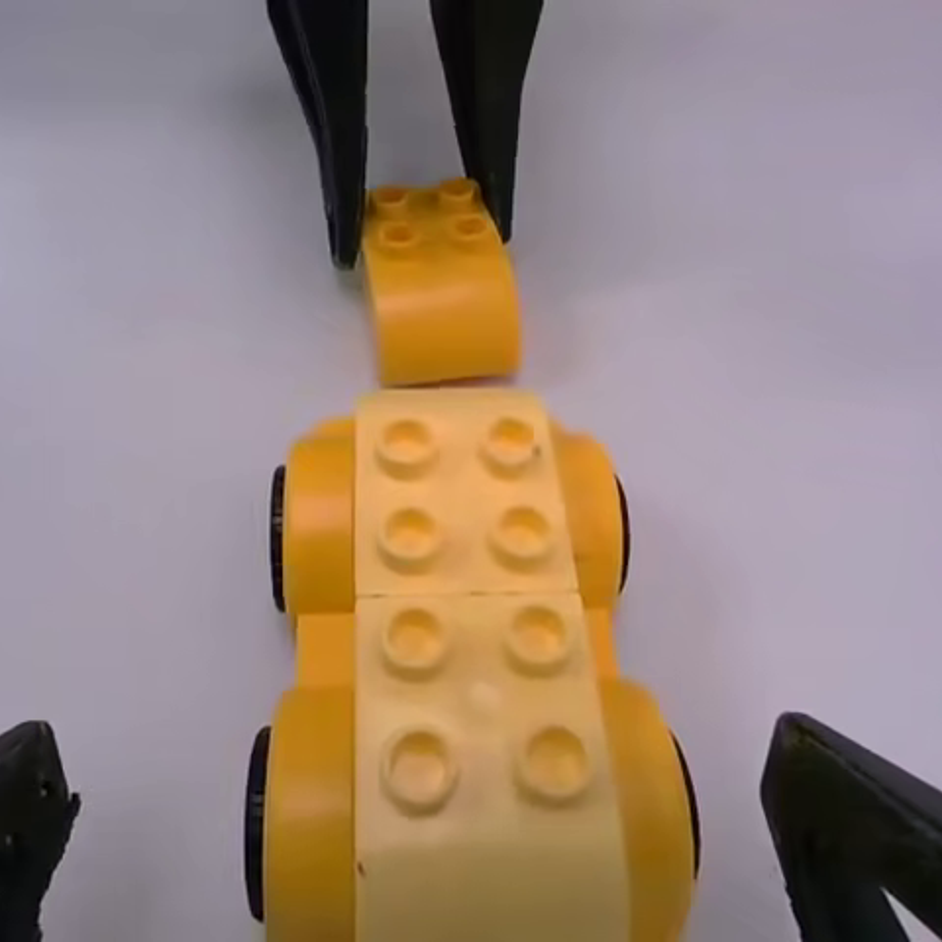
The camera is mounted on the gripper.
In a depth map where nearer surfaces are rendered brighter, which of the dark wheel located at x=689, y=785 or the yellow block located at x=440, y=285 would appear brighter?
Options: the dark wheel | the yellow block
the dark wheel
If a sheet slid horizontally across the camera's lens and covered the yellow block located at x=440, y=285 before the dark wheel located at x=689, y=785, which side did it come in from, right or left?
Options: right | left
left
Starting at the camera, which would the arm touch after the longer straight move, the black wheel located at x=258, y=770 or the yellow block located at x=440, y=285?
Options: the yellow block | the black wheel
the yellow block
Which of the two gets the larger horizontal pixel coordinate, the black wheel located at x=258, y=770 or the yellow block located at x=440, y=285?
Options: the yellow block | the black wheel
the yellow block
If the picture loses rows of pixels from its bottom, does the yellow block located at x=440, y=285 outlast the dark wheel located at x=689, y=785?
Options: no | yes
yes
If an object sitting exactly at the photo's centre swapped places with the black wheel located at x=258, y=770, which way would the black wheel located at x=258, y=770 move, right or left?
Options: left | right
right
